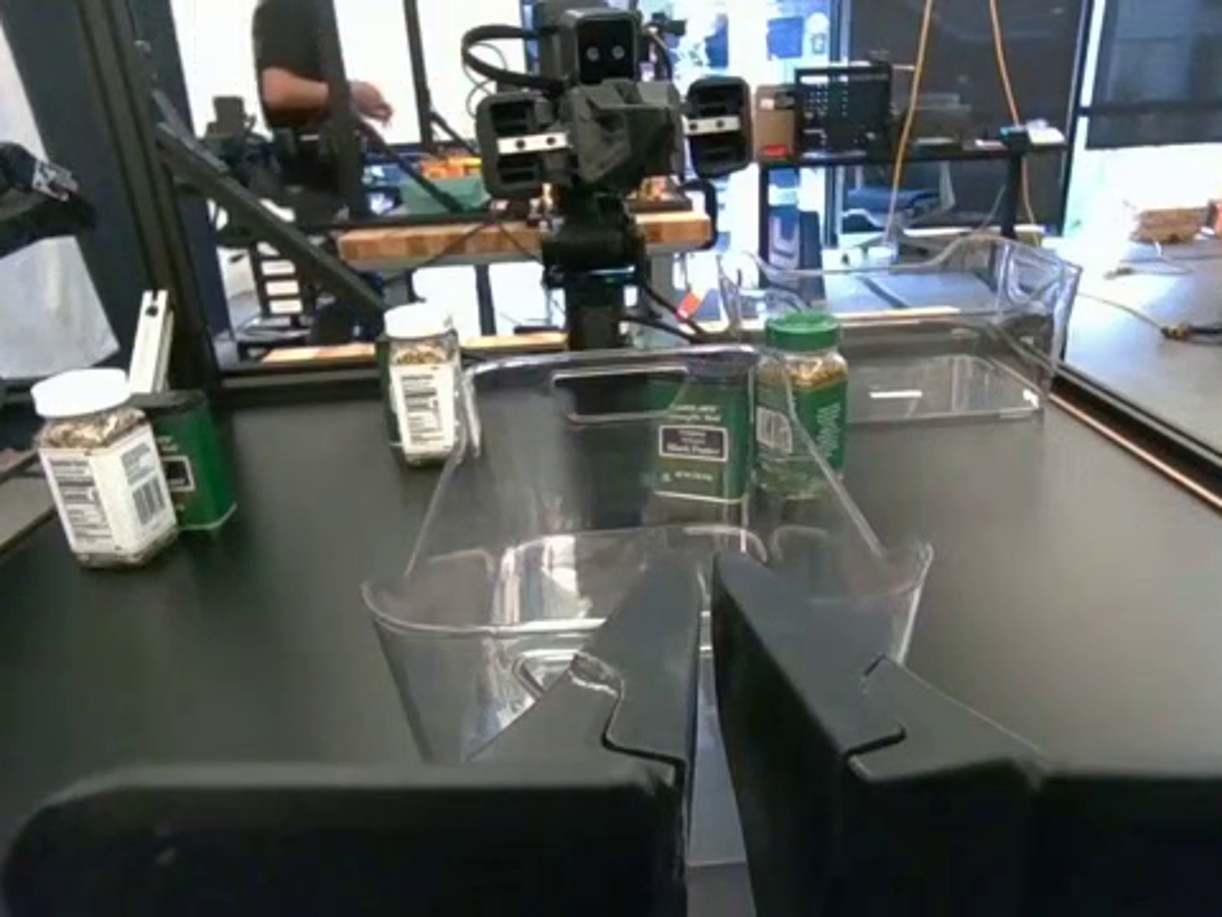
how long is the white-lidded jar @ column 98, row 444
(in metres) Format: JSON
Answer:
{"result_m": 0.097}
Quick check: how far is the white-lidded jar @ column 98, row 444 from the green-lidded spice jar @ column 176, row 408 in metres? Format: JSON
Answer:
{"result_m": 0.042}
